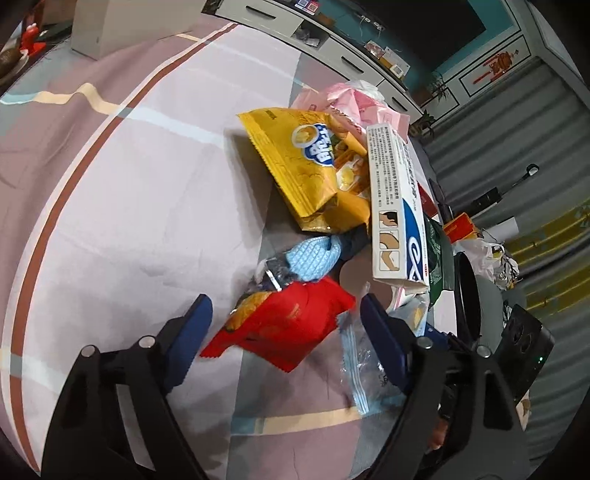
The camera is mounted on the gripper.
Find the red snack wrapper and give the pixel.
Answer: (x=284, y=328)
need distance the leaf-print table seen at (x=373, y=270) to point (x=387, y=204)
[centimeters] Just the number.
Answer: no leaf-print table visible
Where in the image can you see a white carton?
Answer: (x=390, y=206)
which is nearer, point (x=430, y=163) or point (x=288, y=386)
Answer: point (x=288, y=386)
